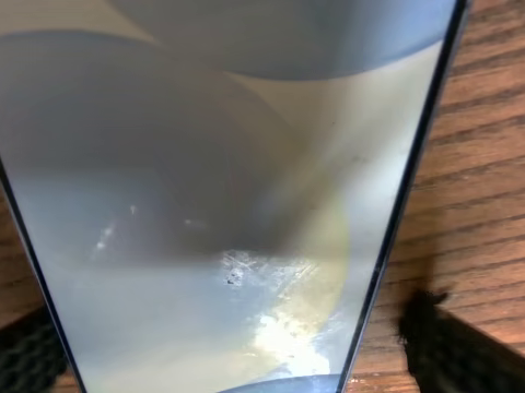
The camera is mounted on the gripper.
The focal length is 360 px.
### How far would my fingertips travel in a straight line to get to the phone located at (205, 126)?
0.06 m

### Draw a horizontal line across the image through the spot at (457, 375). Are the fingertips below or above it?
above

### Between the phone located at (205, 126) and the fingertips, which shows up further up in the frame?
the phone located at (205, 126)

